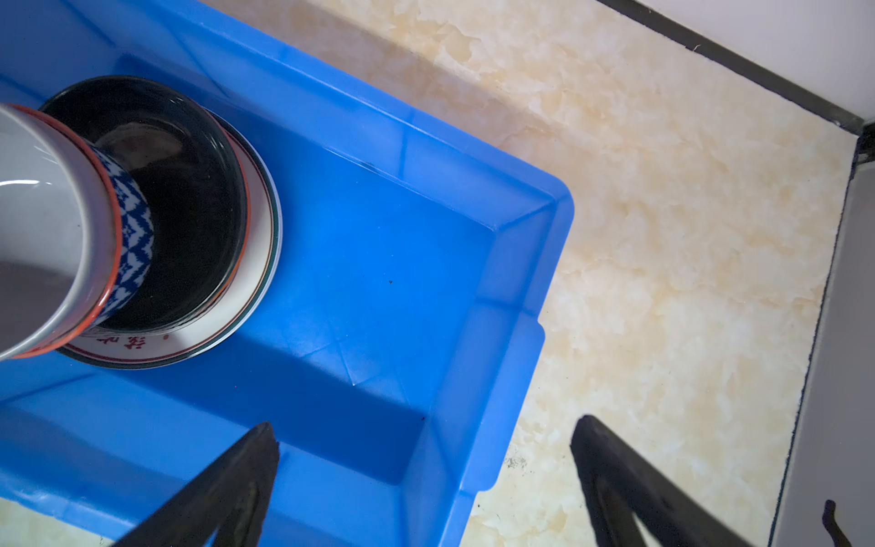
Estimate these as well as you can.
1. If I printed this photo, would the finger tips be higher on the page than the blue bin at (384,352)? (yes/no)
No.
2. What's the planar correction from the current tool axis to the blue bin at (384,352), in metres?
0.032 to the left; 0.089 down
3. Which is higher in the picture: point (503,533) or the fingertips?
The fingertips.
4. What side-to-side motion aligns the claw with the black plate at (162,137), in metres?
0.169 to the left
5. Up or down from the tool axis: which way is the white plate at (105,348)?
down
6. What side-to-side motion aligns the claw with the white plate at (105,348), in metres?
0.219 to the left
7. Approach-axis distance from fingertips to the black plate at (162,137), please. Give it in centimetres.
15.3
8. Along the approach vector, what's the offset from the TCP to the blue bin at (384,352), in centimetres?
13.3
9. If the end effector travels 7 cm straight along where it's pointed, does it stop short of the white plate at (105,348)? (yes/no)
Yes.
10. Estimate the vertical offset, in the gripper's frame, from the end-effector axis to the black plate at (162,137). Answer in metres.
0.064 up
